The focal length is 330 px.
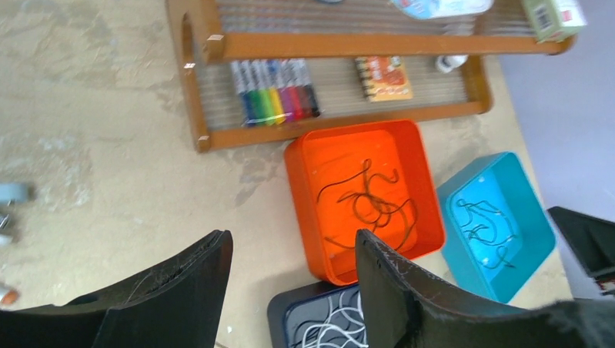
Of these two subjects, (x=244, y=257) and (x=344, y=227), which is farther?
(x=344, y=227)

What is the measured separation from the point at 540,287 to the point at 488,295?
0.22 m

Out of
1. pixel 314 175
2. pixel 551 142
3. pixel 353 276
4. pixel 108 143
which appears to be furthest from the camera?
pixel 551 142

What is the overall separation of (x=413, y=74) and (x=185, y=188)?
398 mm

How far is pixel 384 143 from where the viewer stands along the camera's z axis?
49.9 centimetres

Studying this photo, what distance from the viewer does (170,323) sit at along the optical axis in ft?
0.27

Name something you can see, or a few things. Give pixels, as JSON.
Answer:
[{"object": "dark cable", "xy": [367, 205]}]

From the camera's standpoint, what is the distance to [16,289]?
0.30 meters

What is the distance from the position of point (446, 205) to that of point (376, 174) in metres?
0.11

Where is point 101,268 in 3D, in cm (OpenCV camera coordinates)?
(-20.8, 9.5, 33.2)

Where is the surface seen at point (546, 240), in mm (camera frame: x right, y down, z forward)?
(408, 114, 555)

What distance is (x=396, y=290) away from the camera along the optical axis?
8.2 cm

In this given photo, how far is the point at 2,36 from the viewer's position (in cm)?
33.1

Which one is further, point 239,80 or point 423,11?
point 239,80

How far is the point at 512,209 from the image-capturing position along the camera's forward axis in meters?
0.59

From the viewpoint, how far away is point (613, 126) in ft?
1.81

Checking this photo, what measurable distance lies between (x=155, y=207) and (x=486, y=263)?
1.687 feet

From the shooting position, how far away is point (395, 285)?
0.08 metres
